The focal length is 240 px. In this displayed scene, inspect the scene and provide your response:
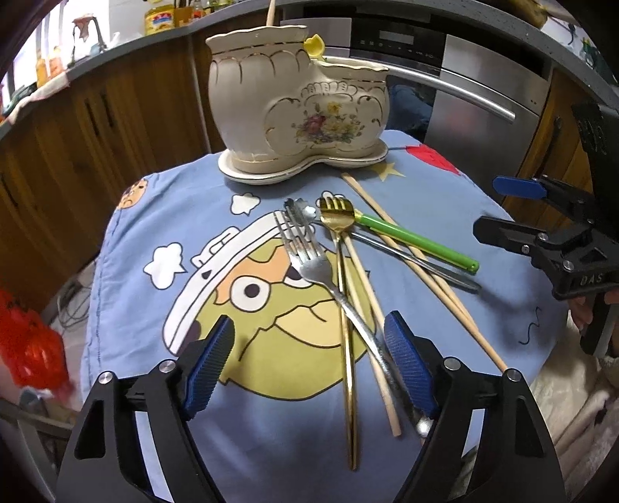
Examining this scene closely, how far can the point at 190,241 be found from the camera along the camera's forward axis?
0.18m

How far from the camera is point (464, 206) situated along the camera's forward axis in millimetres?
215

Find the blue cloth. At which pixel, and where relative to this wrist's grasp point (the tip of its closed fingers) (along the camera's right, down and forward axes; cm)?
(186, 217), offset (-11.4, -7.0, 6.7)

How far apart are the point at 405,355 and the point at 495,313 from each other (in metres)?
0.11

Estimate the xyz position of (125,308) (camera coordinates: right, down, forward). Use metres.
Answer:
(-0.136, 0.039, 0.135)

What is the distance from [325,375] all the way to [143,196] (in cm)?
24.8

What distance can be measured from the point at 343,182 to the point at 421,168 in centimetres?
11.3

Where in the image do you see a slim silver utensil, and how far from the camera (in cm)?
(447, 276), 15.8 cm

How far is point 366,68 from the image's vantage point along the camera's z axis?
15.1 centimetres

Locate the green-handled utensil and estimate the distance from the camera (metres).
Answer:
[417,244], 0.173 metres

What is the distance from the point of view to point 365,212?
0.20 metres

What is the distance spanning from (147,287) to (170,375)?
0.373ft

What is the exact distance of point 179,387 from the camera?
6.5 cm

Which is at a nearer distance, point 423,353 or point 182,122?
point 423,353

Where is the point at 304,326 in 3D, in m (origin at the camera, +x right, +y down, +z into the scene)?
(-0.003, 0.043, 0.140)

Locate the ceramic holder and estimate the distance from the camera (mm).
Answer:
[302,112], 167 mm

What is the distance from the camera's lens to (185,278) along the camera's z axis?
0.16 meters

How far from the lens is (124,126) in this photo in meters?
0.56

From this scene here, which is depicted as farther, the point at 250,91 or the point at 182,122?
the point at 182,122

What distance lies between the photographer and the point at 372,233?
0.621 feet

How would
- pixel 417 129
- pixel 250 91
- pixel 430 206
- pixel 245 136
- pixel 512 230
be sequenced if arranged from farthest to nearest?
pixel 417 129, pixel 430 206, pixel 245 136, pixel 250 91, pixel 512 230

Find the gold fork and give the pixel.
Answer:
[344, 290]

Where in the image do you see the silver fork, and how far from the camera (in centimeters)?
[310, 263], 16.8 centimeters
